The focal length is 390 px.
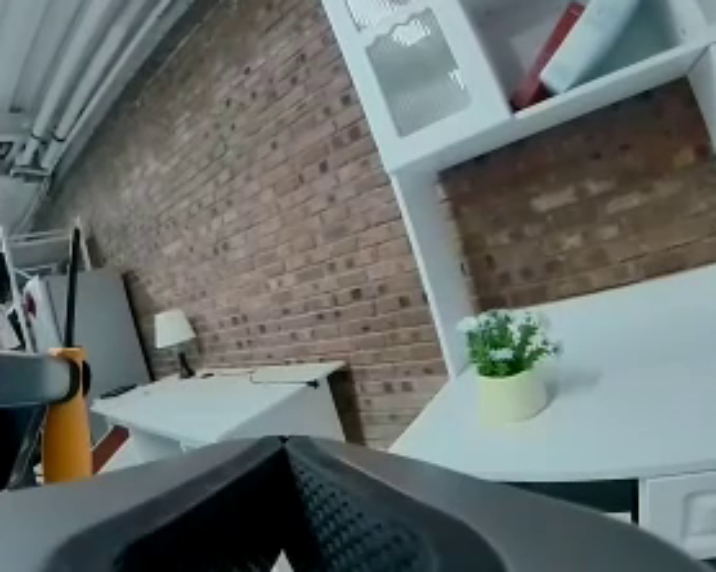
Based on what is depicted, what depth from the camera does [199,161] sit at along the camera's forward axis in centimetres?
169.3

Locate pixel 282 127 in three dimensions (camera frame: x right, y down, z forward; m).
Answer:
(-0.284, -0.614, 1.400)

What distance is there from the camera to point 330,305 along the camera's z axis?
1.463 metres

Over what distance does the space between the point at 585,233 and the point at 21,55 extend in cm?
303.8

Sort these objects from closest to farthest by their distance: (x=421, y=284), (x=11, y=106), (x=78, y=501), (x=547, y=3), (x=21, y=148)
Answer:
(x=78, y=501)
(x=547, y=3)
(x=421, y=284)
(x=11, y=106)
(x=21, y=148)

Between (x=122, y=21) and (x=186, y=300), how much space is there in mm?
1493

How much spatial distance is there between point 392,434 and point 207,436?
70.0cm

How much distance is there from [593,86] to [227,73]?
4.703 feet

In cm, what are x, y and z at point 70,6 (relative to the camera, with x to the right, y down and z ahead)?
(-156.6, -156.7, 147.1)

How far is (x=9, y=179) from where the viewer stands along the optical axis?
95.44 inches

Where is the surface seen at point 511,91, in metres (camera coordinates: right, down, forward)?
(0.407, -0.486, 0.911)

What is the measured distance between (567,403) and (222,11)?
1891 mm

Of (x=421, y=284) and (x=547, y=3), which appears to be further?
(x=421, y=284)

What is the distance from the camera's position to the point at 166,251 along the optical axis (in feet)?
6.547

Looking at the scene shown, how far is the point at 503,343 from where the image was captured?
0.666m

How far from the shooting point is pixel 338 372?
59.39 inches

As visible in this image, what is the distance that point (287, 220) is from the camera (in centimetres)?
148.9

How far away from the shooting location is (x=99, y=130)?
7.284 ft

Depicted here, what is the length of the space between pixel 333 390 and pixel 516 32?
1357mm

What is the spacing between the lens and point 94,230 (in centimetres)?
250.5

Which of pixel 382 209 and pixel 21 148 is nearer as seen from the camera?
pixel 382 209

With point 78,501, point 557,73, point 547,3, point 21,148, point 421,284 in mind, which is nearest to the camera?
point 78,501

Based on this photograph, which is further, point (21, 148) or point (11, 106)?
point (21, 148)
